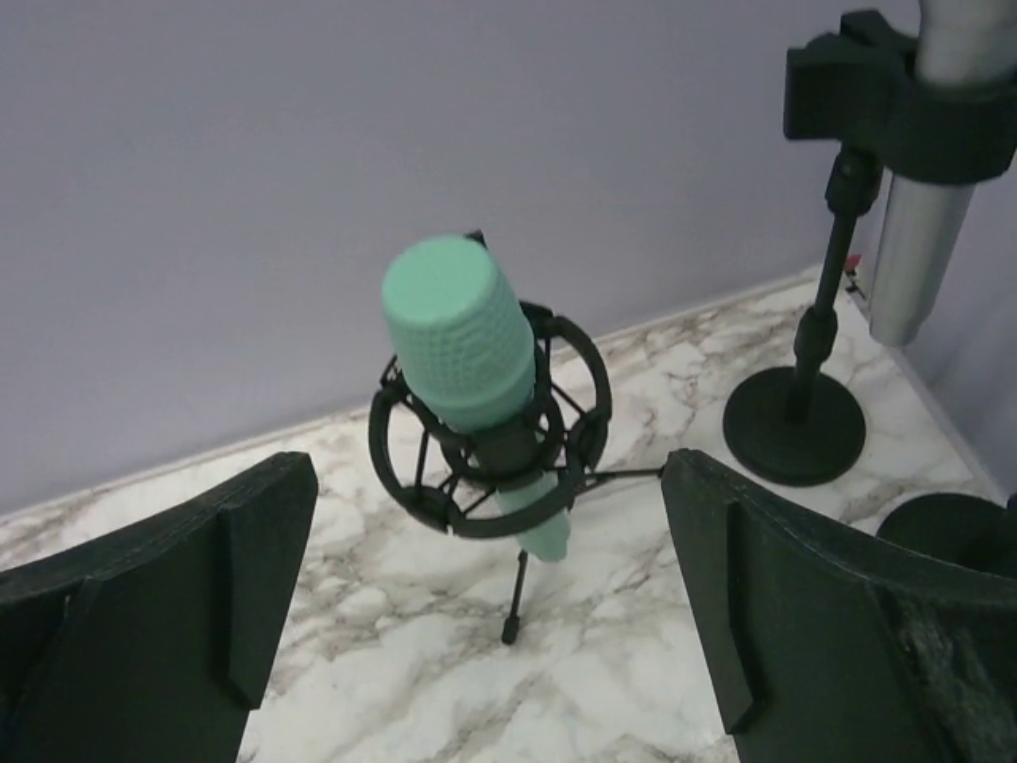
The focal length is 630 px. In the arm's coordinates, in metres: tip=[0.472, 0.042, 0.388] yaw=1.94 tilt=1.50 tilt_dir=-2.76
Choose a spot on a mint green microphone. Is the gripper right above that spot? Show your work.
Mint green microphone: pixel (474, 360)
Where the gripper would land: (626, 710)
Gap right in the picture ≈ -0.009 m
Gap up in the picture ≈ 0.044 m
Picture right, in the arm's axes = (cos(yaw), sin(yaw)) = (cos(1.94), sin(1.94)) = (-0.361, 0.933)
Picture up, in the arm's axes = (-sin(yaw), cos(yaw)) = (-0.933, -0.361)
Move = gap right × picture right + gap up × picture up = -0.009 × (-0.361, 0.933) + 0.044 × (-0.933, -0.361) = (-0.038, -0.024) m
New position = tip + move = (0.472, 0.042) + (-0.038, -0.024) = (0.434, 0.018) m
Distance to move = √((-0.038)² + (-0.024)²) = 0.045 m
Lined up (within 0.02 m)? 0.045 ≥ 0.02, so no
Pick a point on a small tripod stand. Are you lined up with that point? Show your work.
Small tripod stand: pixel (514, 596)
Where the gripper would land: (626, 710)
Gap right in the picture ≈ -0.074 m
Gap up in the picture ≈ 0.079 m
Picture right, in the arm's axes = (cos(yaw), sin(yaw)) = (cos(1.94), sin(1.94)) = (-0.361, 0.933)
Picture up, in the arm's axes = (-sin(yaw), cos(yaw)) = (-0.933, -0.361)
Move = gap right × picture right + gap up × picture up = -0.074 × (-0.361, 0.933) + 0.079 × (-0.933, -0.361) = (-0.047, -0.098) m
New position = tip + move = (0.472, 0.042) + (-0.047, -0.098) = (0.425, -0.056) m
Distance to move = √((-0.047)² + (-0.098)²) = 0.109 m
Lined up (within 0.02 m)? 0.109 ≥ 0.02, so no
